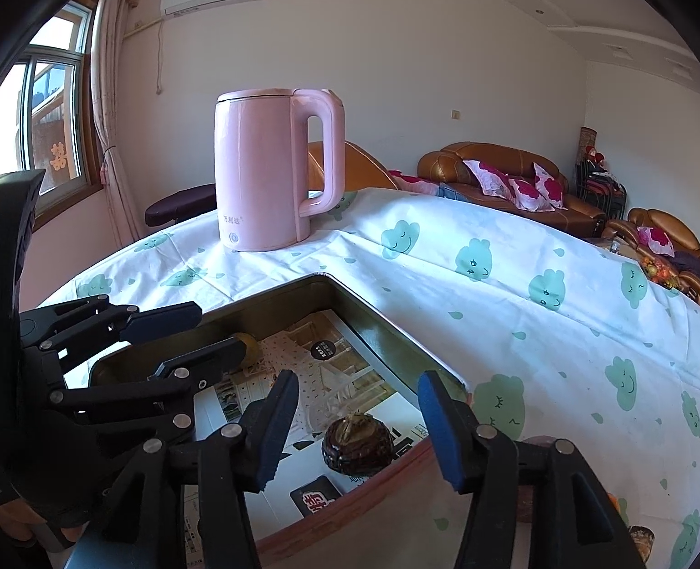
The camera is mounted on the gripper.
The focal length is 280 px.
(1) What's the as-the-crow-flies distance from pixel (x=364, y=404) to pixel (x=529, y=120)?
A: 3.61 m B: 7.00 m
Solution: A
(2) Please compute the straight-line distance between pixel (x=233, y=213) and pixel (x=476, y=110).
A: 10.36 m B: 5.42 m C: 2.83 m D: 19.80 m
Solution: C
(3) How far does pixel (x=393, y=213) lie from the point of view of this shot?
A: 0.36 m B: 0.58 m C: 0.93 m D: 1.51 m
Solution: A
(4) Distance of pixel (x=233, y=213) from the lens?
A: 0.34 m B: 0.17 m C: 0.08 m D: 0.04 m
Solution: A
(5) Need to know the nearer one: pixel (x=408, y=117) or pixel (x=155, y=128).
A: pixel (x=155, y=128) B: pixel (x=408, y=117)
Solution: A
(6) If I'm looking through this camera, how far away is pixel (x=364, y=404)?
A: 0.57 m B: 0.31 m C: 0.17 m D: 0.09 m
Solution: C
